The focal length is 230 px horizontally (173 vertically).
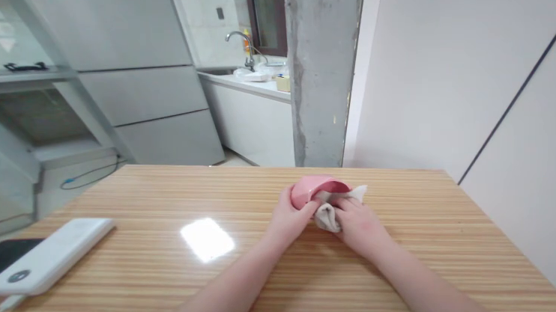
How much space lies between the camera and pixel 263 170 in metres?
0.62

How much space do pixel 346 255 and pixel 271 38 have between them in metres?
2.14

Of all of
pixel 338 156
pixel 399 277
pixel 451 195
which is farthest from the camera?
pixel 338 156

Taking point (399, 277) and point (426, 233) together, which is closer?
point (399, 277)

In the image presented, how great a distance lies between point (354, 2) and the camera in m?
0.51

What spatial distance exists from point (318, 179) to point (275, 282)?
208 millimetres

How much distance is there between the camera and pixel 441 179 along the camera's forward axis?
502mm

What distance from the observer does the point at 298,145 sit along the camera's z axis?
984 millimetres

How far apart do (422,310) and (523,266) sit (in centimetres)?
22.3

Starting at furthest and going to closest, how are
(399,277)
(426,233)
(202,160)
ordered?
(202,160)
(426,233)
(399,277)

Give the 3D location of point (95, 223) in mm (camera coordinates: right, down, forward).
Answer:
(-321, 162, 472)

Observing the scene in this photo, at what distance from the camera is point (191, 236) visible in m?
0.45

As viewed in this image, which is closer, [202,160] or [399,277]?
[399,277]

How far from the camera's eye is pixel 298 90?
802mm

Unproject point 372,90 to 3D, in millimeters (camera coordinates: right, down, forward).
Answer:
(270, -244, 627)

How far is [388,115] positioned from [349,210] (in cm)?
42.6

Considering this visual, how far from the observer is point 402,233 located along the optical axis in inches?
14.65

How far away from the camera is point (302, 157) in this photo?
1.01 metres

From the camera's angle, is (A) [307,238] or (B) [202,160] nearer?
(A) [307,238]

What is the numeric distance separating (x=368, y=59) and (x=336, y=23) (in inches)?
5.33

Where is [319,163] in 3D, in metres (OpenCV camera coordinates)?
(0.175, 0.043, 0.927)

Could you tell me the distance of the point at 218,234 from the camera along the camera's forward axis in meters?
0.44

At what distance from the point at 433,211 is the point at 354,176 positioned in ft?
0.62
